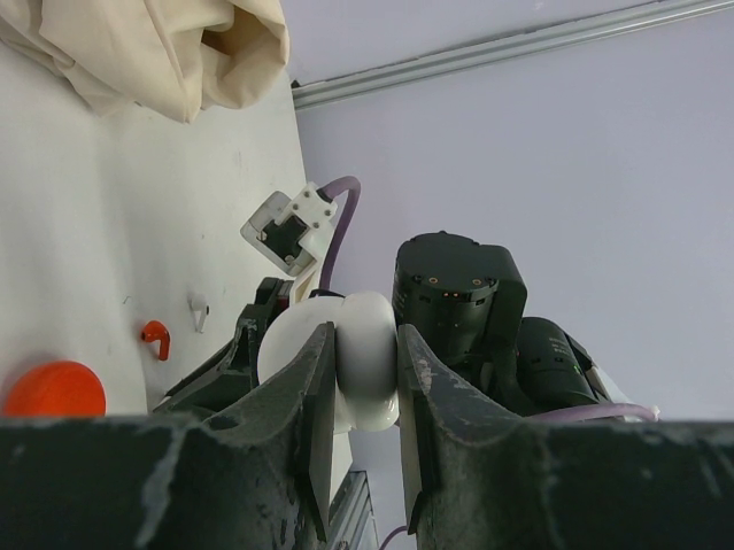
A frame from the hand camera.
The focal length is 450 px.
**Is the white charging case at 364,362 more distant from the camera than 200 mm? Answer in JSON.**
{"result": false}

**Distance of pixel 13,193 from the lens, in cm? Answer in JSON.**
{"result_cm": 23.0}

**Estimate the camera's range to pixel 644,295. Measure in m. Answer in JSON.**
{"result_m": 0.766}

